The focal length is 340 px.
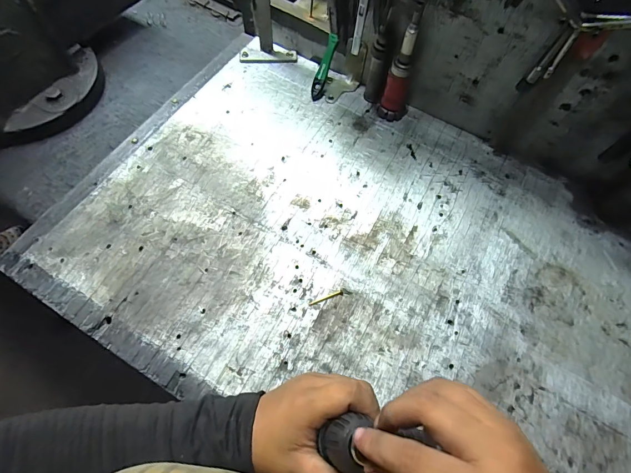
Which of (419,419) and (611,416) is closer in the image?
(419,419)

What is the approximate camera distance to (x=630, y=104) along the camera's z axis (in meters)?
0.438

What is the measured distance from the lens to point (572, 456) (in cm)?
39.9

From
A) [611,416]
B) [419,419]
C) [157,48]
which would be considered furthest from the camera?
[157,48]

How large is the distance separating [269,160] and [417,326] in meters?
0.336

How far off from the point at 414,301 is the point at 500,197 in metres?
0.235

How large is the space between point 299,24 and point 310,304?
0.502 m

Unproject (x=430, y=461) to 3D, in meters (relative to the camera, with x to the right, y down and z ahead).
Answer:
(0.057, 0.112, 0.168)

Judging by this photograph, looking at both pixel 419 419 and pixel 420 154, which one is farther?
pixel 420 154

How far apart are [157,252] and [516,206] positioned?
21.55 inches

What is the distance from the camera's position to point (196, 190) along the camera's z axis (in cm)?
51.6

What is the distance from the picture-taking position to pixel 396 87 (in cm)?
54.8

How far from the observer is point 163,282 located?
0.456 m

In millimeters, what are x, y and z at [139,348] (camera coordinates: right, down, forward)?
(-219, 140, 420)

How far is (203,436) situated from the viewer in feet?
0.853

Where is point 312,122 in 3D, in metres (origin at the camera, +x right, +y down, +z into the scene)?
(-0.005, -0.196, 0.585)

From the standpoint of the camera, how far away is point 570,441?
405mm

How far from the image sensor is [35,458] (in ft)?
0.752

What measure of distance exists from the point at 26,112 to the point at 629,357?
95.8 cm

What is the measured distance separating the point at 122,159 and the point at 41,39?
22.1cm

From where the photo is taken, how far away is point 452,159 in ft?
1.863

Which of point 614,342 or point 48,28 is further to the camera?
point 48,28

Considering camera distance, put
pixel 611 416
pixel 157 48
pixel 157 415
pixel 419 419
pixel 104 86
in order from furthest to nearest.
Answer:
pixel 157 48 > pixel 104 86 > pixel 611 416 > pixel 157 415 > pixel 419 419
